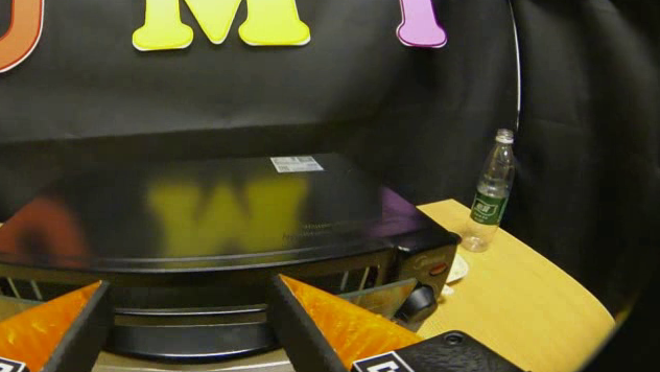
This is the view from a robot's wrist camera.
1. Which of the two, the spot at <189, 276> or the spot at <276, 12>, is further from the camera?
The more distant is the spot at <276, 12>.
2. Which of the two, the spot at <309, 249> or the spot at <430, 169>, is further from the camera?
The more distant is the spot at <430, 169>.
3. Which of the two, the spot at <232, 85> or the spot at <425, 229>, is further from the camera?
The more distant is the spot at <232, 85>.
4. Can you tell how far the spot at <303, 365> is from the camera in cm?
Looks like 10.4 cm.
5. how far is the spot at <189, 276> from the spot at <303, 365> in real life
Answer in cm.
It's about 7.9 cm.
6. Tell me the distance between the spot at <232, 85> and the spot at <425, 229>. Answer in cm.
Approximately 42.0 cm.
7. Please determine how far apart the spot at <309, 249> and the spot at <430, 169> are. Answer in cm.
That's roughly 63.3 cm.
